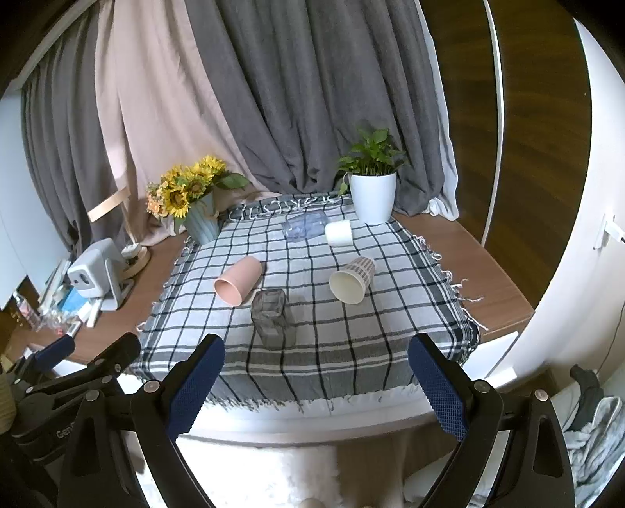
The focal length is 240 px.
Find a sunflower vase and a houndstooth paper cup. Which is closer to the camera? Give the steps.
Sunflower vase: pixel (200, 221), depth: about 69.5 cm
Houndstooth paper cup: pixel (348, 283), depth: about 44.7 cm
Compare the depths: 44.7 < 69.5
Closer to the camera: houndstooth paper cup
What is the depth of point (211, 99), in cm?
61.8
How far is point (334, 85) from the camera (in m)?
0.59
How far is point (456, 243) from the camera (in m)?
0.58
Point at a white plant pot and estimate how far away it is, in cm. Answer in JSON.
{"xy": [372, 193], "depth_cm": 62.6}
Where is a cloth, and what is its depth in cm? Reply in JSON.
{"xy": [350, 350], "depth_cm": 38.2}
